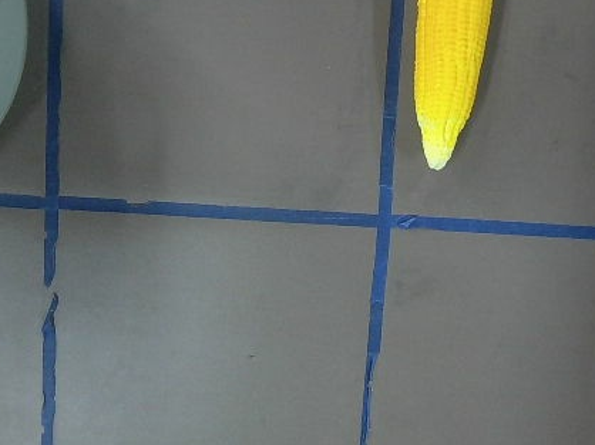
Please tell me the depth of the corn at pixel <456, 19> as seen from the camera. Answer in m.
The distance from the camera to the corn at pixel <456, 19> is 0.429 m.
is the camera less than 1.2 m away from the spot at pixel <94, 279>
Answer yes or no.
Yes
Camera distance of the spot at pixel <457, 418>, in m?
The camera is separated from the spot at pixel <457, 418> by 0.503 m.
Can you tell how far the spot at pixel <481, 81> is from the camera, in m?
The spot at pixel <481, 81> lies at roughly 0.474 m from the camera.
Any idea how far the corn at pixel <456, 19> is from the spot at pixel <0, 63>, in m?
The vector from the corn at pixel <456, 19> to the spot at pixel <0, 63> has a length of 0.291 m.
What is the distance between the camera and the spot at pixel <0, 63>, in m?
In this image, the depth of the spot at pixel <0, 63> is roughly 0.428 m.
